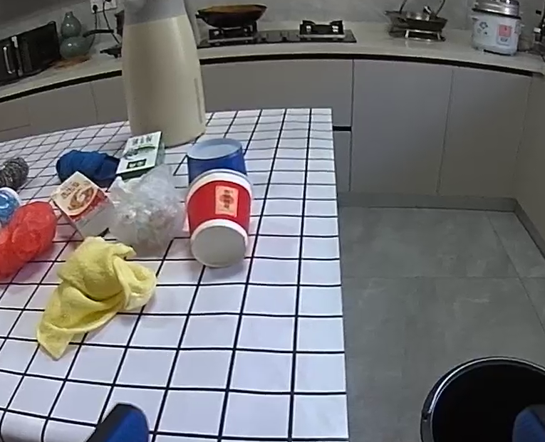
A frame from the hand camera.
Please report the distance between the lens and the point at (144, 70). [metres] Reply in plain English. The depth at the point at (144, 70) is 0.61 metres.
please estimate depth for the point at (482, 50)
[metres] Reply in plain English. The estimated depth of the point at (482, 50) from the camera is 1.73 metres.
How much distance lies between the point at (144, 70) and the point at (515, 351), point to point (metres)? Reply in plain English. In the real scene, the point at (144, 70) and the point at (515, 351) are separated by 1.39 metres, point to point.
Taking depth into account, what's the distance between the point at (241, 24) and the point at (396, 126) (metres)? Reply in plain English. The direct distance between the point at (241, 24) and the point at (396, 126) works out to 0.88 metres.
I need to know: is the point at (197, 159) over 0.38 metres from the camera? yes
